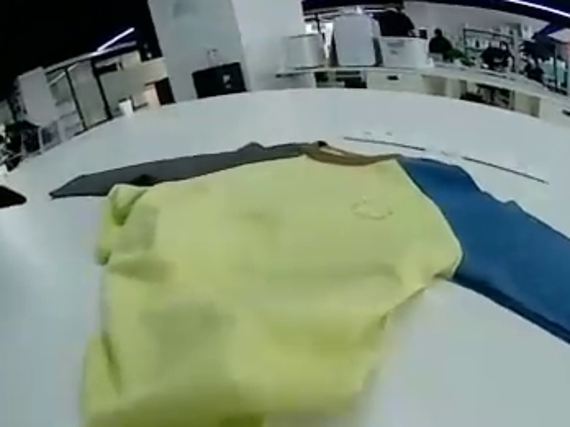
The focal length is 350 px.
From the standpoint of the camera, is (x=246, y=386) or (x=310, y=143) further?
(x=310, y=143)

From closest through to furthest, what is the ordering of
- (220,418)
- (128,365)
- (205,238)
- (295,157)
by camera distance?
1. (220,418)
2. (128,365)
3. (205,238)
4. (295,157)

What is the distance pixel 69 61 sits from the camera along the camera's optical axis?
4.881m

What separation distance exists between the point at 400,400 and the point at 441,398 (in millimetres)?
20

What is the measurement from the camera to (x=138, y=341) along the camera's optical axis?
0.452 ft

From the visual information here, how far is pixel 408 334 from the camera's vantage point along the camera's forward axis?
163 millimetres

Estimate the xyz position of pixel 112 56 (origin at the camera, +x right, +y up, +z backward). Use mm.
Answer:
(-2811, 3013, -5169)

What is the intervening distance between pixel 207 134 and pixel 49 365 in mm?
539

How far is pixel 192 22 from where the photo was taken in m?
2.673

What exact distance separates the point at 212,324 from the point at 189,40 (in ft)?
10.540

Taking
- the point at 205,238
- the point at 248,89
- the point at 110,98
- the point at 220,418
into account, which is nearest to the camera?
the point at 220,418

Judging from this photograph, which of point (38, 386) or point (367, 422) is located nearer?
point (367, 422)

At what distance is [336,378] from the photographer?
12.4 centimetres

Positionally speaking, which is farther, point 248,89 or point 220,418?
point 248,89

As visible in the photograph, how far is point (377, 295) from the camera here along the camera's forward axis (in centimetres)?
17.2

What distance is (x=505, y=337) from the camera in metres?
0.151

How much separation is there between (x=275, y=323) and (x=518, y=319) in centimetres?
14.3

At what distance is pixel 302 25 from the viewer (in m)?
3.009

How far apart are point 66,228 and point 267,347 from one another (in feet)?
1.161

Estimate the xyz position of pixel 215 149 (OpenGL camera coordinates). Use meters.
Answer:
(-0.104, 0.103, -0.530)

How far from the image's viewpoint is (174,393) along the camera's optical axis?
4.00 inches

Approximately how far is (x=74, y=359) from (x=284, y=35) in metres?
3.198

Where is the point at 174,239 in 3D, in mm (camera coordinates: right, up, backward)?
(-78, -17, -236)
